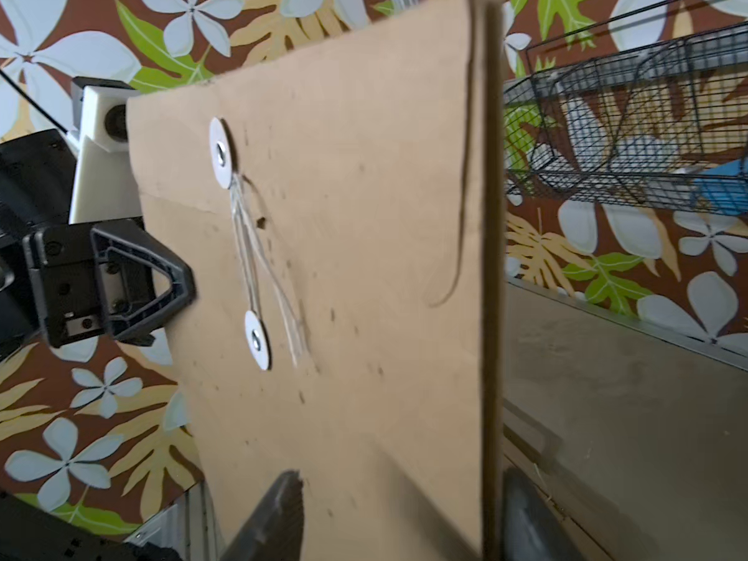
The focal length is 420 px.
- I need to center on the white closure disc at (x=256, y=335). Shift left or right?
= left
- Along the gripper's pointing direction, would the white closure disc at (x=256, y=335) lie beyond a 2 inches advance?
= Yes
